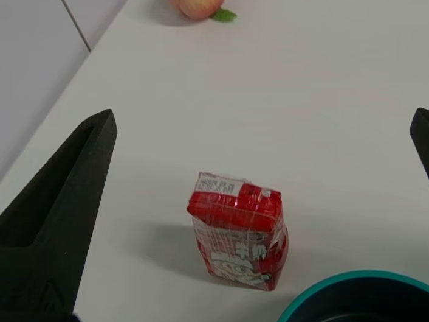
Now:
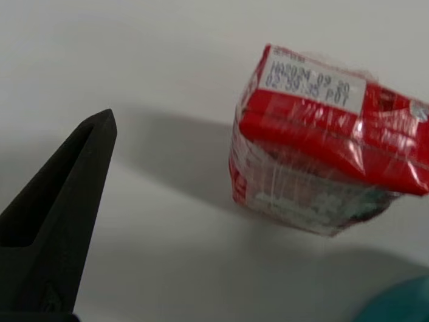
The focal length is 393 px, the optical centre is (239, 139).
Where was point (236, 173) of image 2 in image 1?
[199, 245]
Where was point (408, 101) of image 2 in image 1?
[261, 189]
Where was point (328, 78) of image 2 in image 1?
[225, 183]
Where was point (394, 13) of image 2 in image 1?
[304, 148]
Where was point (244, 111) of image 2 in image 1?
[189, 201]
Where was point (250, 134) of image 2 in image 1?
[192, 212]
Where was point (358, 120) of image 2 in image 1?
[236, 199]
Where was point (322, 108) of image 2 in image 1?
[220, 195]
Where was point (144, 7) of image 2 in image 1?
[152, 162]
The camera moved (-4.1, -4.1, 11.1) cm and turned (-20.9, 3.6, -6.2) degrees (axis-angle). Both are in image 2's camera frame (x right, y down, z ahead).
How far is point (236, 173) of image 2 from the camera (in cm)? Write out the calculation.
Same point in image 1: (199, 245)
Lens distortion: small
With the camera's turn undone = (199, 245) rotated by (20.9, -3.6, 6.2) degrees = (172, 93)
Disparity in y = 93 − 173 = -80 px
Pixels from centre = 93 − 139 = -46 px
Depth = (focal length × move down − pixels from centre × move ahead) ÷ disparity = (393 × (-4.1) − (-46) × 11.1) ÷ (-80) = (-1611.3 − (-510.6)) ÷ (-80) = -1100.7 ÷ (-80) = 13.8 cm
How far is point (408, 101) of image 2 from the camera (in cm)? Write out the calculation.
Same point in image 1: (261, 189)
Lens distortion: small
With the camera's turn undone = (261, 189) rotated by (20.9, -3.6, 6.2) degrees = (239, 45)
Disparity in x = 239 − 408 = -169 px
Pixels from centre = 239 − 239 = 0 px
Depth = (focal length × move right − pixels from centre × move ahead) ÷ disparity = (393 × (-4.1) − 0 × 11.1) ÷ (-169) = (-1611.3 − 0) ÷ (-169) = -1611.3 ÷ (-169) = 9.5 cm
